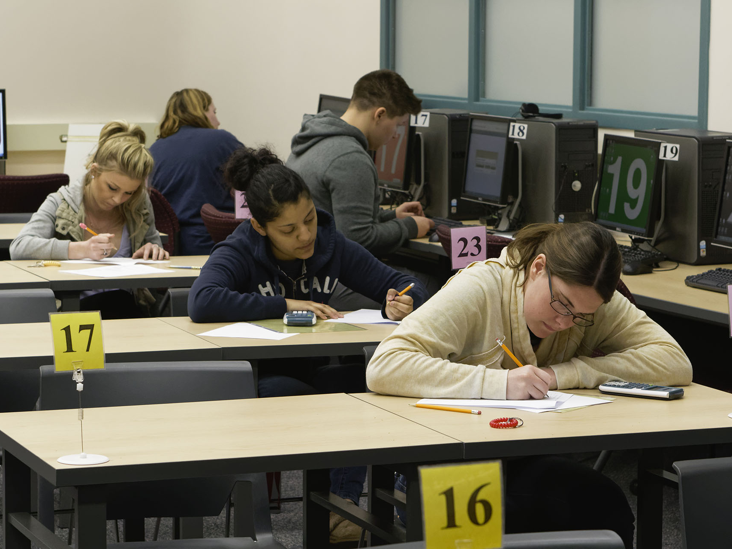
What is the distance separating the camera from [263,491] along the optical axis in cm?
425

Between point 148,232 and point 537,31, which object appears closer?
point 148,232

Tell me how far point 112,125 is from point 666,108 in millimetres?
2500

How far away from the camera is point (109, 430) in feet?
12.6

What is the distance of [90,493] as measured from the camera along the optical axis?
3.42 m

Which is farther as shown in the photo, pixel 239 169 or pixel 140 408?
pixel 239 169

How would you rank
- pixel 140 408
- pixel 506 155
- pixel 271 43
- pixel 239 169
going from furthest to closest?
1. pixel 271 43
2. pixel 506 155
3. pixel 239 169
4. pixel 140 408

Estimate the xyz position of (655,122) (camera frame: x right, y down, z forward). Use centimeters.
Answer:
(123, -64, 928)

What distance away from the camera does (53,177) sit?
10555 millimetres

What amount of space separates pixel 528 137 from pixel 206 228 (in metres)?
1.53

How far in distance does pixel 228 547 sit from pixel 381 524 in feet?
0.94

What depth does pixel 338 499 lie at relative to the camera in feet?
13.5

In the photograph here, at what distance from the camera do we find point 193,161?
998 cm

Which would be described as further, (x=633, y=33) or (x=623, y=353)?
(x=633, y=33)

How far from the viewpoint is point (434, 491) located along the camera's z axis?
212 centimetres

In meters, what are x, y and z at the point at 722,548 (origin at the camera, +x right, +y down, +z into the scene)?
(0.55, 0.42, 3.35)

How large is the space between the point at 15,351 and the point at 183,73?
11072 millimetres

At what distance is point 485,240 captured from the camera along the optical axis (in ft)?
21.5

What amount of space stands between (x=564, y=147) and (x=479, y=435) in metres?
4.96

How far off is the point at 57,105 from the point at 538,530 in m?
11.6

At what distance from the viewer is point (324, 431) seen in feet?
12.7

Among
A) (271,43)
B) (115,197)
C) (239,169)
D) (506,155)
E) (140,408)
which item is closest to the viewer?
(140,408)

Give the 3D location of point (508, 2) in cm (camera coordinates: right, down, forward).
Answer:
(73, -138, 1109)
